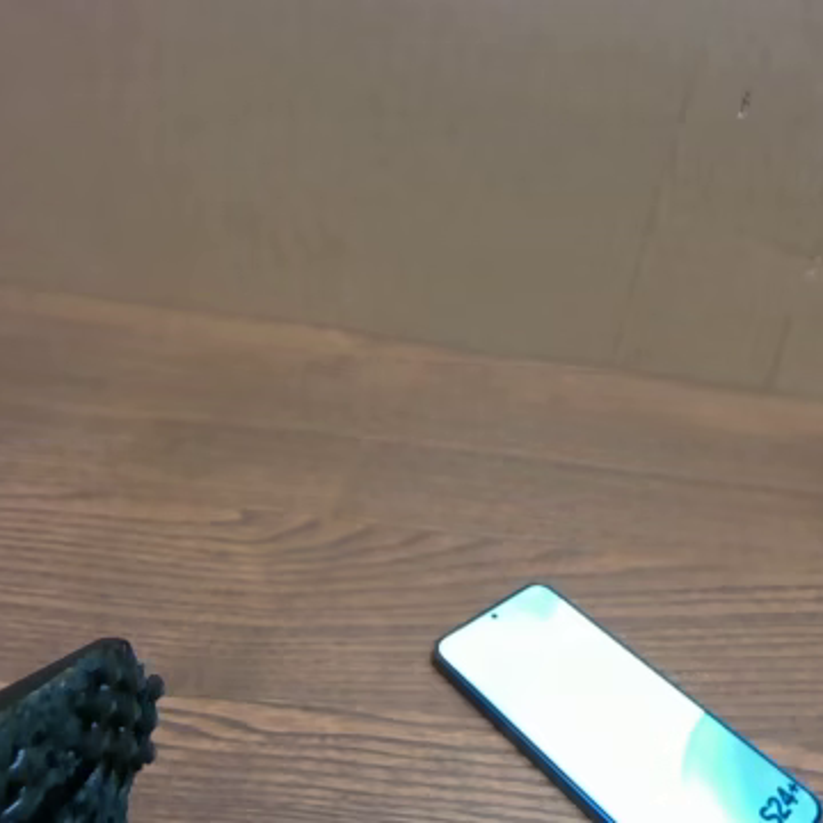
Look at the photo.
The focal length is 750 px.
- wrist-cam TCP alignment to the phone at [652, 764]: Right: 6 cm, down: 18 cm.
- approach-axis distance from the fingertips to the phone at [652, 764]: 13 cm.
